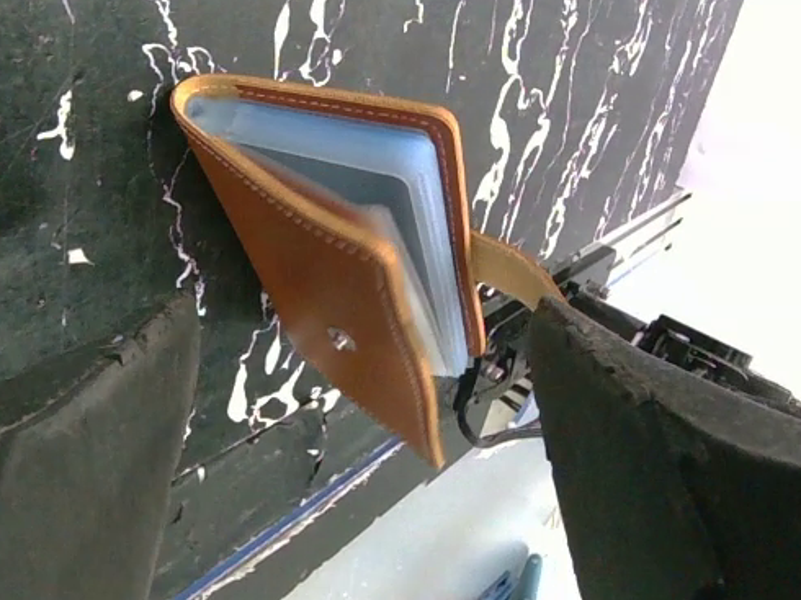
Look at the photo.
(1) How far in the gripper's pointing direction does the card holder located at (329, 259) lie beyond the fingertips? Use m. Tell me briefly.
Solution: 0.016 meters more.
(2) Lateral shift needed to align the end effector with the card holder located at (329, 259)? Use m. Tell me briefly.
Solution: From here, 0.007 meters left.
